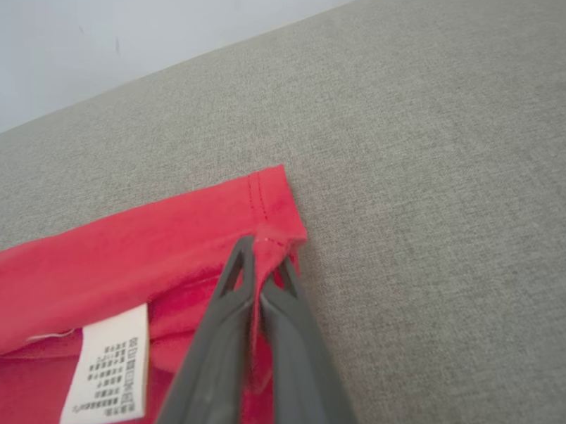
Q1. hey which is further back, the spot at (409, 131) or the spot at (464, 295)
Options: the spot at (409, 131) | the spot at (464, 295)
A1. the spot at (409, 131)

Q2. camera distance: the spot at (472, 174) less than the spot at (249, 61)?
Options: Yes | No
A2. Yes

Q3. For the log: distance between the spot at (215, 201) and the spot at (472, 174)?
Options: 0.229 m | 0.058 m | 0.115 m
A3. 0.115 m

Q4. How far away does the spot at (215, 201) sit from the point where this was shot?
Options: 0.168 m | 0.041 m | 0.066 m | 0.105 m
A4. 0.168 m

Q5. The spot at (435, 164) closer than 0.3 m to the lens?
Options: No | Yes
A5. Yes

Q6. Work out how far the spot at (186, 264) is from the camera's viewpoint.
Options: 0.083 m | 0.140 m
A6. 0.140 m

